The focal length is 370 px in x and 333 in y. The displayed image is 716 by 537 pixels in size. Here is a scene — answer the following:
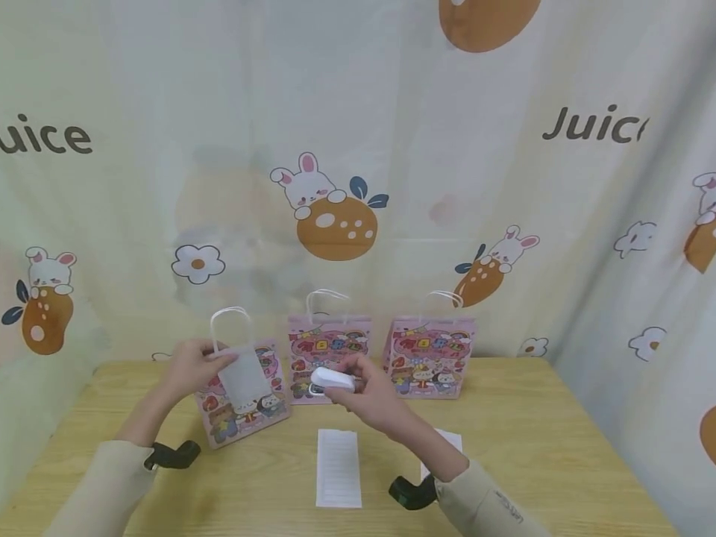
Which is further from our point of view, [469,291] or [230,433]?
[469,291]

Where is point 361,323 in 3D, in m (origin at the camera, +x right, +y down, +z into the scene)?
(0.006, 0.108, 0.651)

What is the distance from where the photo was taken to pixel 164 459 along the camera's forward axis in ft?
1.434

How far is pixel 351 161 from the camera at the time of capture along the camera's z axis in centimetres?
53.8

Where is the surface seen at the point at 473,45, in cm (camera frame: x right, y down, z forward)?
(14.7, -31.9, 48.9)

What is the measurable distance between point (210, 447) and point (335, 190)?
1.748ft

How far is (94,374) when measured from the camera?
73.3cm

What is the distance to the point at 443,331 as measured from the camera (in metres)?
0.673

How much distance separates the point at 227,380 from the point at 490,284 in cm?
55.3

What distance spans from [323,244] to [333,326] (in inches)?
6.29

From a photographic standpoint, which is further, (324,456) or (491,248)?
(491,248)

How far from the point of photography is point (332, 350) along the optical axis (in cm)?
66.8

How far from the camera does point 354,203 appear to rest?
22.85 inches

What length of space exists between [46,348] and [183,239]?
319 mm

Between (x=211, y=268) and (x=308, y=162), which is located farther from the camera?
(x=211, y=268)

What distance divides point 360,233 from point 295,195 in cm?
12.7

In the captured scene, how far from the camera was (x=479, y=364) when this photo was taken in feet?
2.908

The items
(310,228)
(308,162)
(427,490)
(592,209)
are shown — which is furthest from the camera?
(592,209)

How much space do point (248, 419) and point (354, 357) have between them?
288mm

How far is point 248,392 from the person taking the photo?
619 mm

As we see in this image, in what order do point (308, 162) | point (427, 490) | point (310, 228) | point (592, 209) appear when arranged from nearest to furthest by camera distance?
1. point (427, 490)
2. point (308, 162)
3. point (310, 228)
4. point (592, 209)

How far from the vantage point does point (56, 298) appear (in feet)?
2.014

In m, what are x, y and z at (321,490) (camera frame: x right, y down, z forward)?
(-0.059, 0.393, 0.581)
